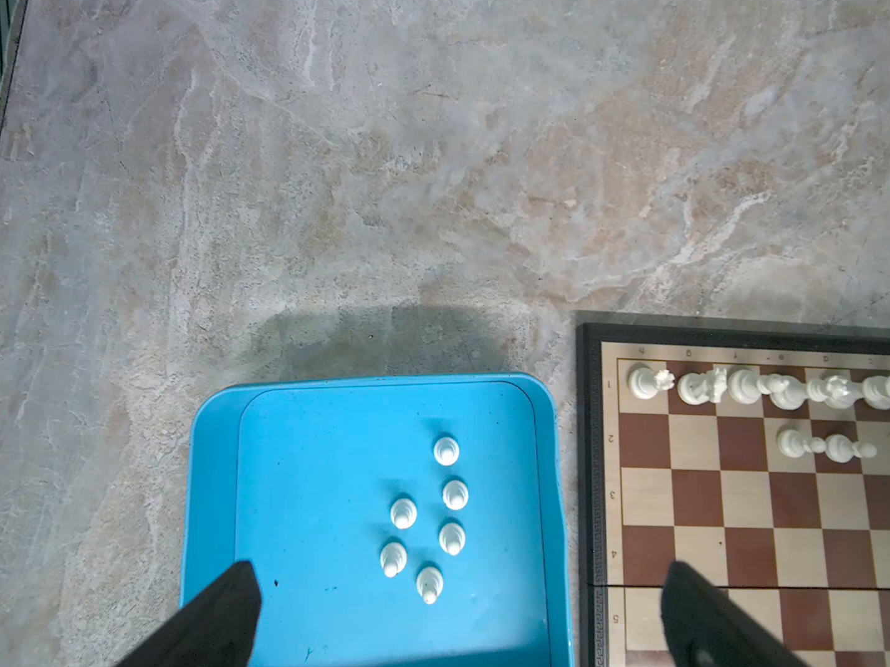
Input: To move the board at (881, 557) farther from the frame's centre, would a left or right pan of the camera help?
A) left
B) right
Output: A) left
Input: If this photo were flipped top-to-bottom, on which side would the board at (881, 557) appear, left or right?
A) right
B) left
Output: A) right
Input: Looking at a transparency of this image from the side where it reads correctly, is the blue tray at (308, 456) to the right or left?
A) left
B) right
Output: A) left
